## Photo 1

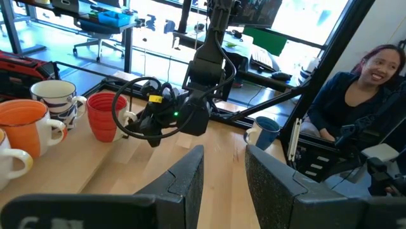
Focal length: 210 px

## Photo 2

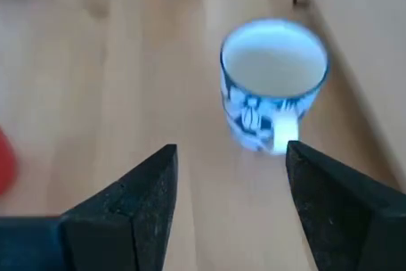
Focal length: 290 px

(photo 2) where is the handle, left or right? right
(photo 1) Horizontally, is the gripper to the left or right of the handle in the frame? right
